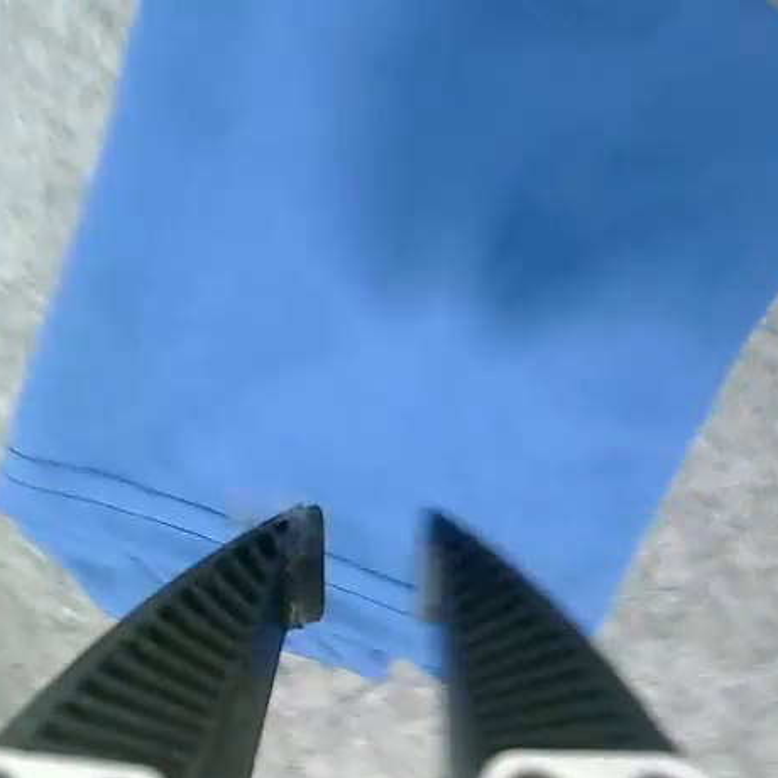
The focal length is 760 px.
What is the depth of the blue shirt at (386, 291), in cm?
18.5
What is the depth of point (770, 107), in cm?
16.0
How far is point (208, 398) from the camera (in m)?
0.201
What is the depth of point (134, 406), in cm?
20.5
